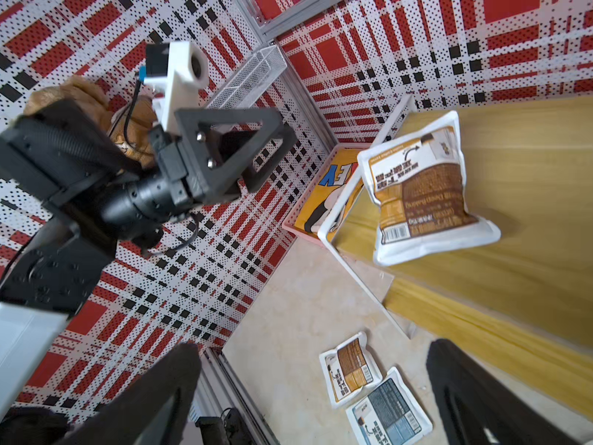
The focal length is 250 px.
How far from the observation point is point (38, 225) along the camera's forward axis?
1.663ft

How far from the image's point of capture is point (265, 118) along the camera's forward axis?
0.684 feet

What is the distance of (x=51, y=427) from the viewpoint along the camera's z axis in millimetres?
332

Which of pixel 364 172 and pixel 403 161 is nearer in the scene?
pixel 403 161

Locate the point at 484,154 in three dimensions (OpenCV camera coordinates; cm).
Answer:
(17.6, -5.9, 22.2)

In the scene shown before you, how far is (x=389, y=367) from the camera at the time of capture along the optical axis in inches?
18.74

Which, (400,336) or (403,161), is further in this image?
(400,336)

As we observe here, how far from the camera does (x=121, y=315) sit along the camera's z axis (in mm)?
627

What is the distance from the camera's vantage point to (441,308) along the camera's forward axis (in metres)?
0.333

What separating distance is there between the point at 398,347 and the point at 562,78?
523mm

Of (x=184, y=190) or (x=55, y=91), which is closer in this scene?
(x=184, y=190)

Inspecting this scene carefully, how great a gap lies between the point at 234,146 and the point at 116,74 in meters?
0.482

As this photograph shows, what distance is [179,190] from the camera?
212mm

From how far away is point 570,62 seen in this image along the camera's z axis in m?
0.363

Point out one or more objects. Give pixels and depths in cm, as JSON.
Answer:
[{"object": "grey bag", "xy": [388, 414], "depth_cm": 42.9}, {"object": "brown bag", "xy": [352, 368], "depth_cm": 49.2}]

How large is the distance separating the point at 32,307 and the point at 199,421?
37.1cm

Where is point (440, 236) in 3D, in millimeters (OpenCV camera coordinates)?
(112, 10, 187)

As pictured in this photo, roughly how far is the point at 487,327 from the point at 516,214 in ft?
0.598
